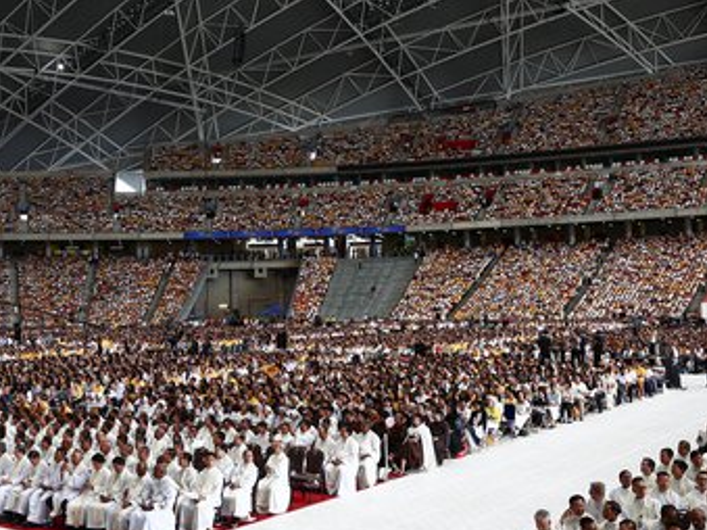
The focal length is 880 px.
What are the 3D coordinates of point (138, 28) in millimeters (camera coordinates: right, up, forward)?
(-10818, 11916, 43141)

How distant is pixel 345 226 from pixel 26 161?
23.6 meters

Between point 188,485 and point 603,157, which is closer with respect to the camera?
point 188,485

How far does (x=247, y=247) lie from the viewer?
64.0 meters

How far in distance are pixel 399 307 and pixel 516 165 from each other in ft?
45.5

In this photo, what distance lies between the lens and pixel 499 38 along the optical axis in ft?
158

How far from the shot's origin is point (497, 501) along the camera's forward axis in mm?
13755

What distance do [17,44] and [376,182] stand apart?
26787mm

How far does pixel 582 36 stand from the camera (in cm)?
4972

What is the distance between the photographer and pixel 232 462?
13.6 m

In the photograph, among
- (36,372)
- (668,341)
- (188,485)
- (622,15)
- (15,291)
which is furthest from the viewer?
(15,291)

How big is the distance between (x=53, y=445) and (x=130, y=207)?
50.0 metres

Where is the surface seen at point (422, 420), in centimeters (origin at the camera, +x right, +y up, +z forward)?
(131, -295, 1709)

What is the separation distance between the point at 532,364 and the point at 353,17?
2713 centimetres

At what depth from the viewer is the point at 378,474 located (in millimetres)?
16036

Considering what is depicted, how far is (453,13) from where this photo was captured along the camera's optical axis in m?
47.2

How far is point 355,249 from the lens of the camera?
63.5 metres

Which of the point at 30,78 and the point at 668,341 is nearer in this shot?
the point at 668,341

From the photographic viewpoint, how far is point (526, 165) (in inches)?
2338

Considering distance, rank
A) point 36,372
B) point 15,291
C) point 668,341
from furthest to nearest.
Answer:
point 15,291
point 668,341
point 36,372

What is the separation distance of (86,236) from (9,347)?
24286 mm

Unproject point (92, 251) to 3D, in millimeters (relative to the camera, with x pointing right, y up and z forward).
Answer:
(-19034, 1030, 63609)

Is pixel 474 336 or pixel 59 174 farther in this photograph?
pixel 59 174
